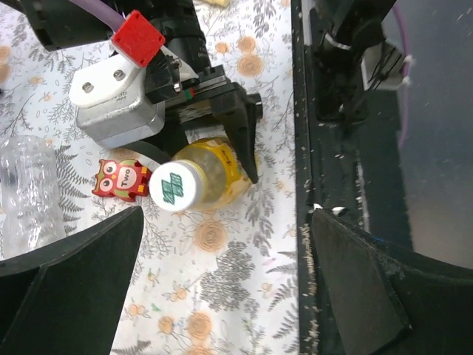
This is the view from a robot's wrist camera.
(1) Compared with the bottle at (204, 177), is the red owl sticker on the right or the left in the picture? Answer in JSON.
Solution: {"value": "left"}
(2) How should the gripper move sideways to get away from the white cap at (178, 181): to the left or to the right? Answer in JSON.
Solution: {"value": "right"}
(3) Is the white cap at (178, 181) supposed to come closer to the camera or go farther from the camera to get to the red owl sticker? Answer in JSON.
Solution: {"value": "farther"}
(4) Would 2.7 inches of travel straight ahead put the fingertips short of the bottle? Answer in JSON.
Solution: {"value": false}
